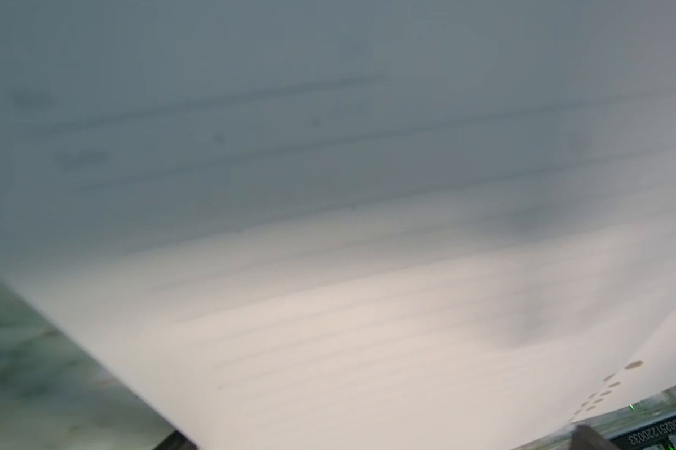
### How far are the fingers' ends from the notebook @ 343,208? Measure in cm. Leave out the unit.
6.6

